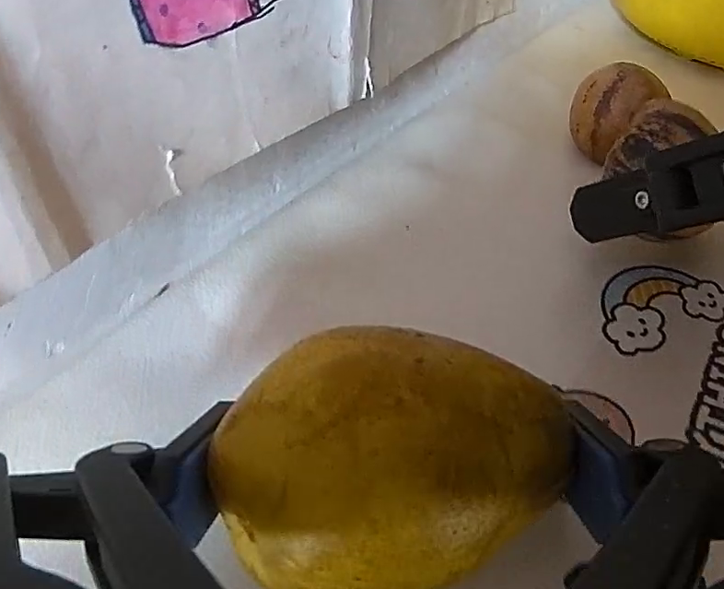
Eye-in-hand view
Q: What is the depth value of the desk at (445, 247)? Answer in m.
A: 0.231 meters.
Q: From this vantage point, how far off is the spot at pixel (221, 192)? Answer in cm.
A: 21.3 centimeters.
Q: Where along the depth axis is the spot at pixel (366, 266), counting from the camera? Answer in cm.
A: 22.2 centimeters.
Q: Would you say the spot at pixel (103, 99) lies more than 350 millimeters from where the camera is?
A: No.
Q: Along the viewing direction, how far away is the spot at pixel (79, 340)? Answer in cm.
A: 18.6 centimeters.
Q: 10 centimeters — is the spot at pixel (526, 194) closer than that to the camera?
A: No.
